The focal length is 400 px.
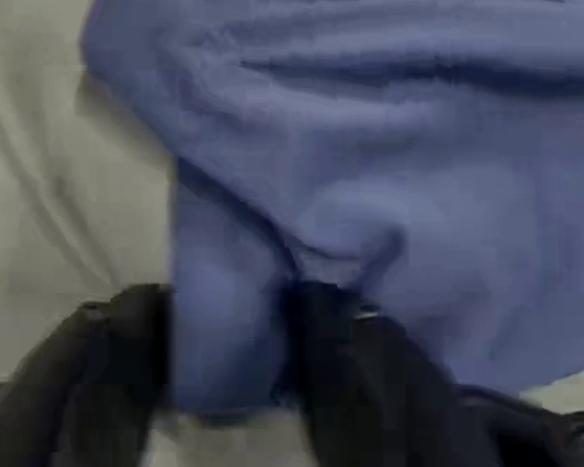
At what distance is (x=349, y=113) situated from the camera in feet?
0.406

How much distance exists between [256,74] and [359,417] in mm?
99

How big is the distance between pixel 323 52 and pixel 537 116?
9.5cm

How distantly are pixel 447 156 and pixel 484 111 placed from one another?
0.076 ft

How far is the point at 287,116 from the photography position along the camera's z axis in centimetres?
11.9

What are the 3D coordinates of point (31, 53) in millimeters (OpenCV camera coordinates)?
(-100, -64, 122)

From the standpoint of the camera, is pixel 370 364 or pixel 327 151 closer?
pixel 370 364

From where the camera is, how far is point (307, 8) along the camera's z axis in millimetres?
120

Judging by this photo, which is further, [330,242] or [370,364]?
[330,242]

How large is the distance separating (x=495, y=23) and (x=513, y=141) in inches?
1.81

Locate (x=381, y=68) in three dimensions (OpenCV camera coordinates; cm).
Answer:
(3.1, -5.3, 12.6)

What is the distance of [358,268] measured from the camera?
0.450 feet

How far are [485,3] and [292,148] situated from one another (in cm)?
9.5

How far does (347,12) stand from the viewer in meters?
0.121

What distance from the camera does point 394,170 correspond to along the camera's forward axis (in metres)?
0.136

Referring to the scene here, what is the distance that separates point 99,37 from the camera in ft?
0.380

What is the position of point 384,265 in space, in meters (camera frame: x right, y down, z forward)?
(0.032, 0.012, 0.139)

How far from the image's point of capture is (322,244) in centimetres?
12.9

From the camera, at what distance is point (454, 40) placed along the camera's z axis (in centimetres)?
12.5

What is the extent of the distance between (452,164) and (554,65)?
6.1 cm

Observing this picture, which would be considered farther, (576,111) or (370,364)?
(576,111)
